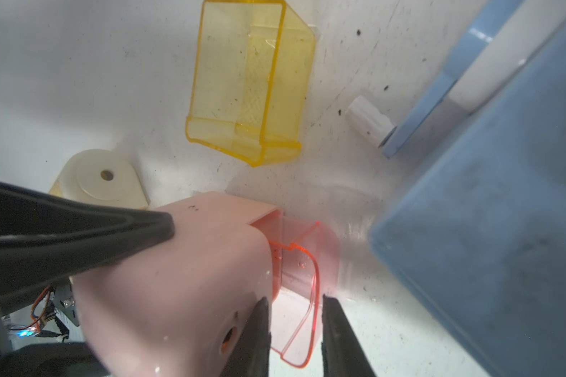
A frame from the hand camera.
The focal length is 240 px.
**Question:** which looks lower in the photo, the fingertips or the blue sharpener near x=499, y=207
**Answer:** The fingertips

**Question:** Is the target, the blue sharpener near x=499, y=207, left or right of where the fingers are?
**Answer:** Right

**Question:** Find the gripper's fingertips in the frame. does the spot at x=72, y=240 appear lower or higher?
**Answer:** Higher

